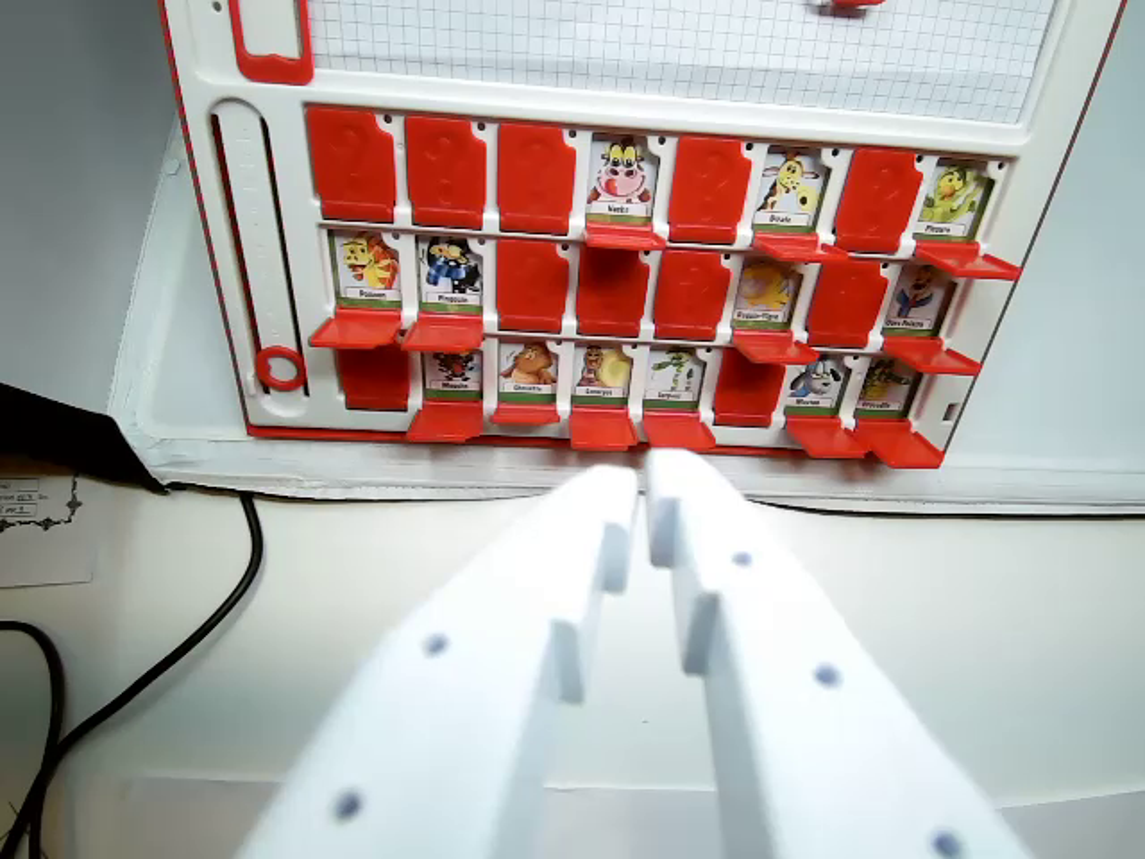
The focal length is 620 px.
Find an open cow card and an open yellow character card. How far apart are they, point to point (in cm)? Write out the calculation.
Open cow card: at (619, 181), depth: about 23.0 cm
Open yellow character card: at (789, 188), depth: about 23.5 cm
Gap in the image plane: about 6.4 cm
Depth gap = 23.5 - 23.0 = 0.5 cm
Distance = sqrt(gap in the image plane^2 + depth gap^2) = sqrt(6.4^2 + 0.5^2) = 6.4 cm
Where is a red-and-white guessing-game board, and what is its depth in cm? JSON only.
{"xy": [260, 269], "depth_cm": 23.3}
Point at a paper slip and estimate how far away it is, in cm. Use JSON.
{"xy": [40, 528], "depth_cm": 26.4}
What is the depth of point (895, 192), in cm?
22.9
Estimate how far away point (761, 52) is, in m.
0.207
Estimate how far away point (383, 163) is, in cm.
21.6
